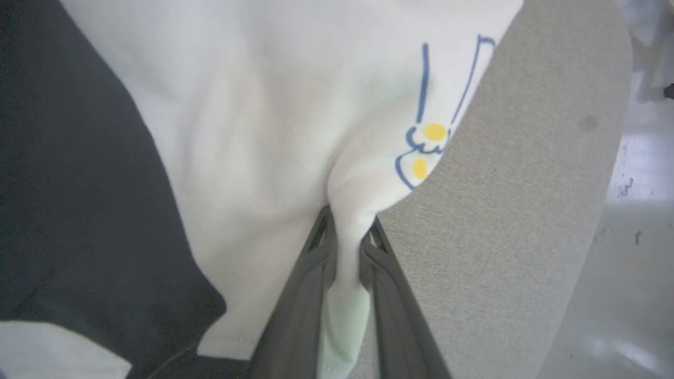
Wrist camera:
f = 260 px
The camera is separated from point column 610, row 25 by 22 cm.
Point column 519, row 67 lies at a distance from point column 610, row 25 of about 14 cm.
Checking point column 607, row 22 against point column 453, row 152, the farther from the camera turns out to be point column 607, row 22.
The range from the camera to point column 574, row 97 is 20 cm.
